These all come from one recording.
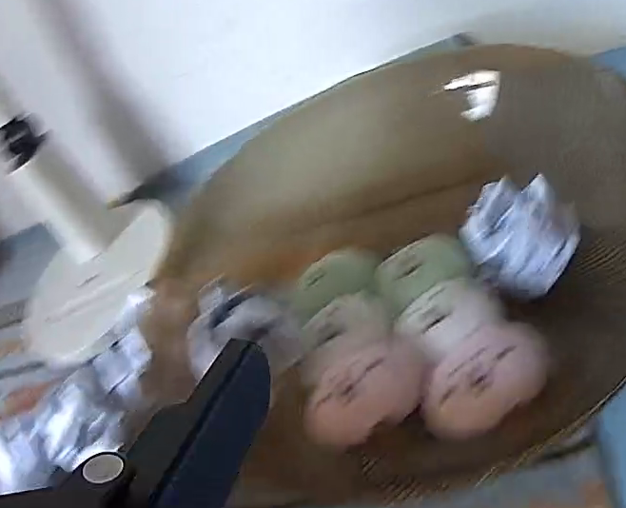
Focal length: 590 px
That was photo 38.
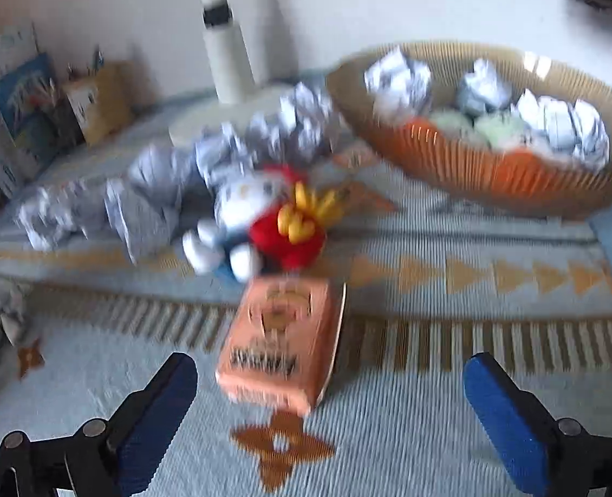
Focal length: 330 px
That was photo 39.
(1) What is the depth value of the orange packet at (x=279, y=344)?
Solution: 13.6 centimeters
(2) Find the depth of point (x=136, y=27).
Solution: 38.8 centimeters
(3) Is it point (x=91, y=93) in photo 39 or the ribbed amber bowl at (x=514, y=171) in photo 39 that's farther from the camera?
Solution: point (x=91, y=93) in photo 39
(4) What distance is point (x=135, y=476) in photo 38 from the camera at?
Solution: 7.8 centimeters
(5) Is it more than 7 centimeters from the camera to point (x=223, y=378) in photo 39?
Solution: yes
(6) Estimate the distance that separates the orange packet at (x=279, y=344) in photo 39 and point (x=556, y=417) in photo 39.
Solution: 12.9 centimeters
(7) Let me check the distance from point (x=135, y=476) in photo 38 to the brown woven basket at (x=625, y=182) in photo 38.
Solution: 24.4 centimeters
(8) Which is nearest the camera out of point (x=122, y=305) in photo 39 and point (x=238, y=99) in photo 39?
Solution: point (x=122, y=305) in photo 39
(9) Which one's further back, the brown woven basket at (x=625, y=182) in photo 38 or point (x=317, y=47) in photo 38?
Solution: point (x=317, y=47) in photo 38
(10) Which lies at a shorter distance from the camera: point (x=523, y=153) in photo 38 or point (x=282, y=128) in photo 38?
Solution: point (x=523, y=153) in photo 38
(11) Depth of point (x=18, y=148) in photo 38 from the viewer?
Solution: 41.1 centimeters
